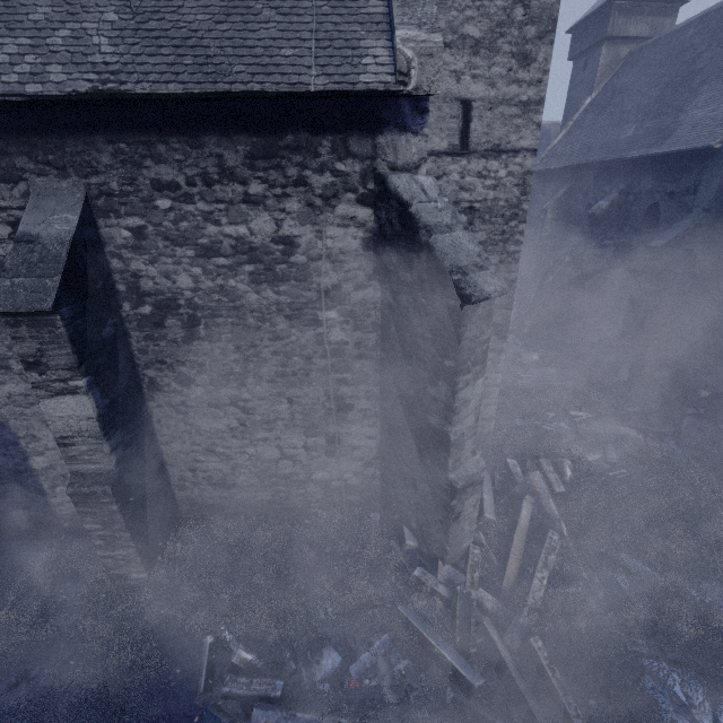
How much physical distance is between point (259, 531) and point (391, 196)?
5.94 m

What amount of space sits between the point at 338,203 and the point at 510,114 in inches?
162

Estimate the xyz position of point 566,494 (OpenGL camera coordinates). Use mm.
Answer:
(4079, -2641, -7191)

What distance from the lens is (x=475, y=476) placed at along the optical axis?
5121mm

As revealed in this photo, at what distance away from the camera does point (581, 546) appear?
6.34 m

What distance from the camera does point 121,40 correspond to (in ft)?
12.8

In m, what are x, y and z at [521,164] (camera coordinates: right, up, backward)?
(2.98, 3.68, -6.75)

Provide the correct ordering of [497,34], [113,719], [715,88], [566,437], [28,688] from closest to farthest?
[113,719], [28,688], [497,34], [566,437], [715,88]

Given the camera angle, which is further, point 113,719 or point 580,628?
point 580,628

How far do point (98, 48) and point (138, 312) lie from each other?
2.99m

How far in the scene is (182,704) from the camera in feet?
15.1

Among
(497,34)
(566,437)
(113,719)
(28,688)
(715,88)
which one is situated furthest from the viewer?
(715,88)

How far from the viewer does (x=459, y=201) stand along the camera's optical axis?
6.97 m

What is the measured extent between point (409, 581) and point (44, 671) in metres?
5.22

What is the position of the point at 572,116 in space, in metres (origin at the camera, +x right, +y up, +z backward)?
(13.20, 15.33, -22.66)

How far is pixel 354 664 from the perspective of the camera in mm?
4812

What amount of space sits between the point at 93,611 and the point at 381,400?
535cm

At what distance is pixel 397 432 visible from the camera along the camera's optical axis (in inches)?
228

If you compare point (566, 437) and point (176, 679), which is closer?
point (176, 679)

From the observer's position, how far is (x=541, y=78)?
6207 mm

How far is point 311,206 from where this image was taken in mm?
4711

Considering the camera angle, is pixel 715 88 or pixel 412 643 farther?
pixel 715 88

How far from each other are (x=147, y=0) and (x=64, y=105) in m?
1.52
